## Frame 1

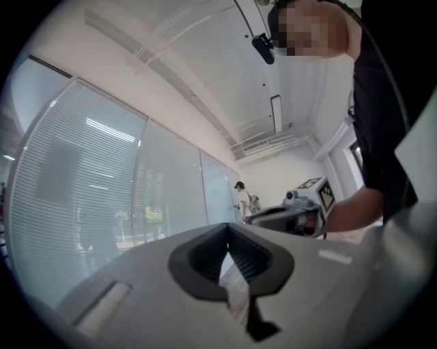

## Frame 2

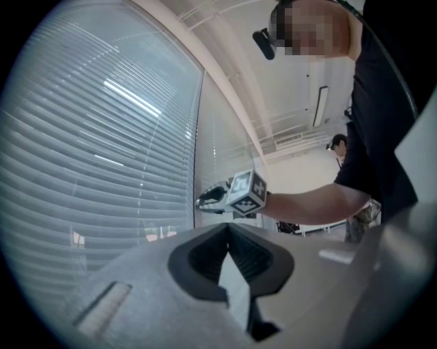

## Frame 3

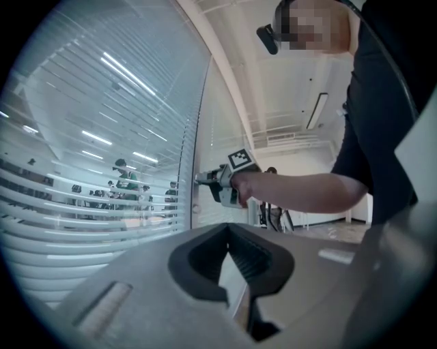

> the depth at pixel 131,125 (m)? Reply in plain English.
The distance from the camera to pixel 131,125 is 0.19 m.
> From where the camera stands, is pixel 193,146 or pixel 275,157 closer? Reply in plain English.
Of pixel 193,146 and pixel 275,157, nearest the camera position is pixel 193,146.
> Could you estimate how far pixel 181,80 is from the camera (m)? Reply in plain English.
From where the picture was taken, pixel 181,80 is about 0.36 m away.
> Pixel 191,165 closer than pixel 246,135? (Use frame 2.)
Yep
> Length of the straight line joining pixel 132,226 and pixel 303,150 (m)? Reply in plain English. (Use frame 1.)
Pixel 132,226 and pixel 303,150 sit about 4.40 m from each other.
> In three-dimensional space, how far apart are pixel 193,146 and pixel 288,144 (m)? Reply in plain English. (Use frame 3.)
Pixel 288,144 lies at a distance from pixel 193,146 of about 3.49 m.
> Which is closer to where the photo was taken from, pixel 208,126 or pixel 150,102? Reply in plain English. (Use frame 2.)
Of pixel 208,126 and pixel 150,102, nearest the camera position is pixel 150,102.
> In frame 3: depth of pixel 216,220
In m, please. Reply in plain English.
The distance from the camera to pixel 216,220 comes out to 0.50 m.
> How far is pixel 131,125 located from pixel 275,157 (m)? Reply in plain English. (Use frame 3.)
The actual distance between pixel 131,125 and pixel 275,157 is close to 3.92 m.
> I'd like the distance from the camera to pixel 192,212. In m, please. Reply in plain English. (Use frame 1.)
The depth of pixel 192,212 is 1.30 m.
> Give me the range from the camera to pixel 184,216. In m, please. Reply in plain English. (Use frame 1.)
The z-distance from the camera to pixel 184,216 is 1.16 m.
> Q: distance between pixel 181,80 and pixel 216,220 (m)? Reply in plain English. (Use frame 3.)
Measured in 3D, the distance from pixel 181,80 to pixel 216,220 is 0.69 m.
